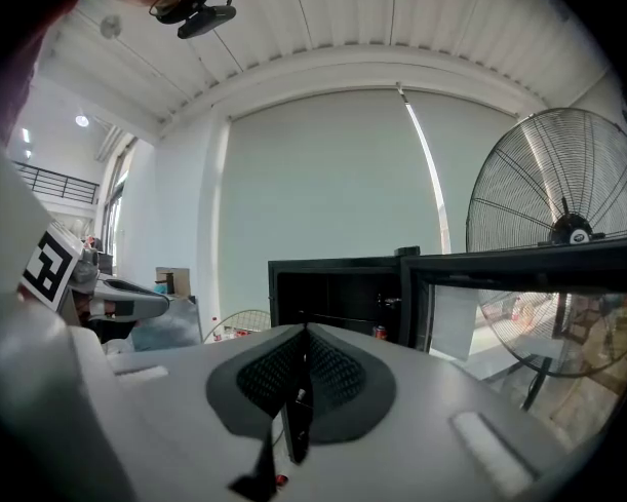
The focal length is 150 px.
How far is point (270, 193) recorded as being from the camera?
45.16 inches

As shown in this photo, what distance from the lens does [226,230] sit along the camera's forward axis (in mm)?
1226

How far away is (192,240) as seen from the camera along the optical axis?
3.393 feet

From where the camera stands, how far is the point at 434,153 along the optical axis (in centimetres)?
90.0

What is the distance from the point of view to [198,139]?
1.10 metres

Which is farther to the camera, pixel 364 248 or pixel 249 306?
pixel 249 306

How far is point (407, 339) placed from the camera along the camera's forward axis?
0.22 metres

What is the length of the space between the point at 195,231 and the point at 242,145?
3.070ft

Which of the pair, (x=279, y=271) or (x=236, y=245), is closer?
(x=279, y=271)

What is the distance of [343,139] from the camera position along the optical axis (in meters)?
1.04

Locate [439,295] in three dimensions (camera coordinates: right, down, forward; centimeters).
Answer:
(18.5, 6.5, 19.0)

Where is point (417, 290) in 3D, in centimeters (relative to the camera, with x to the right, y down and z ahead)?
(16.4, 6.2, 21.9)

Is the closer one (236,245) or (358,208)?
(358,208)

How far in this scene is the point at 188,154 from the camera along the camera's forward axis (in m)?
1.11

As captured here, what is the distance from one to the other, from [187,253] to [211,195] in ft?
1.81

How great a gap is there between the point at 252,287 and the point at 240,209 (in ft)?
2.15

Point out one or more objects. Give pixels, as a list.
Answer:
- large floor fan (566, 223)

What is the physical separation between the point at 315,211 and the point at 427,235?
78.4cm
